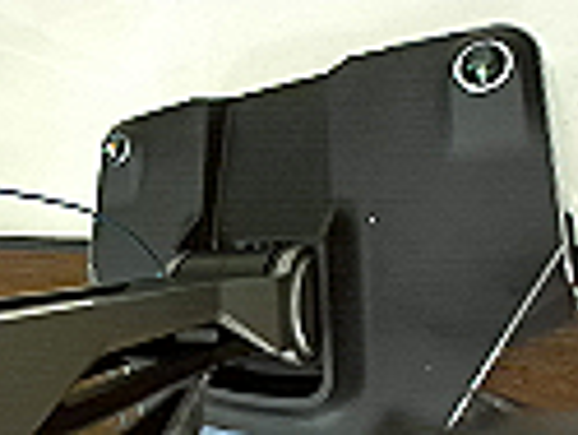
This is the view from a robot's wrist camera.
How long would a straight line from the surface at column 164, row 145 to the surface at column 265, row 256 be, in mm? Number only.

308

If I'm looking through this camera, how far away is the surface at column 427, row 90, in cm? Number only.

46.2

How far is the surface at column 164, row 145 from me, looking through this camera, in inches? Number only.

25.3

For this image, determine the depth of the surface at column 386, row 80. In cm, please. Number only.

48.2

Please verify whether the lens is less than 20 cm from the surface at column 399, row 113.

No.

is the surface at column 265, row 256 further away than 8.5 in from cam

Yes.

